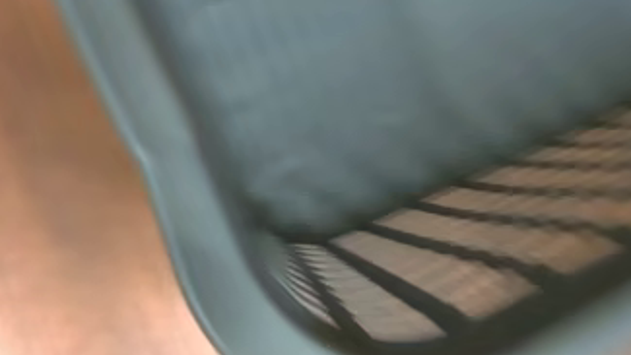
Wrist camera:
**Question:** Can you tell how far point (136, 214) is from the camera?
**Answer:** 42.6cm

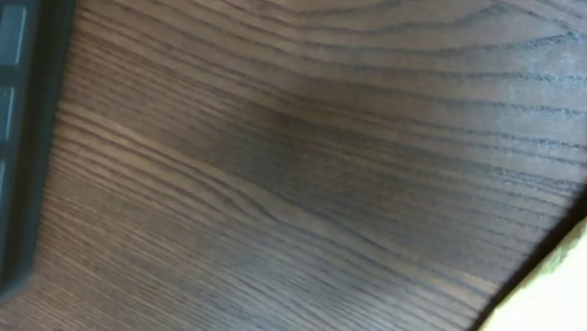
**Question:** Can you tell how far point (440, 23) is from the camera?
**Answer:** 21.1cm

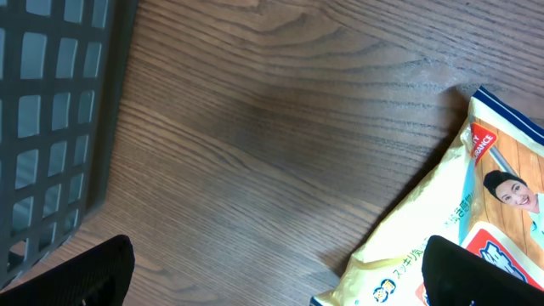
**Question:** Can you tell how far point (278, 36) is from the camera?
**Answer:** 21.8cm

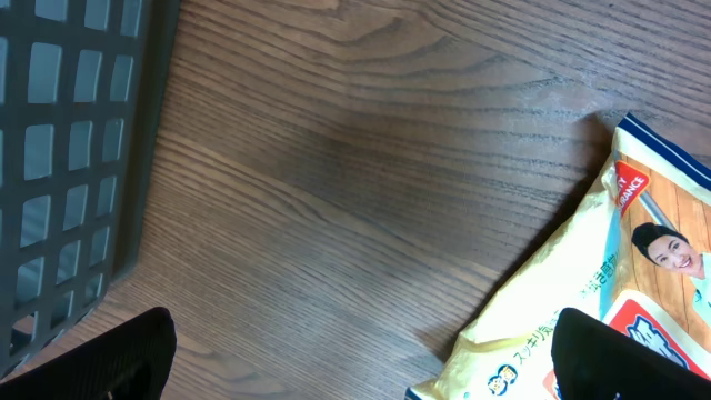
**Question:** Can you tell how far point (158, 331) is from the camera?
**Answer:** 8.2cm

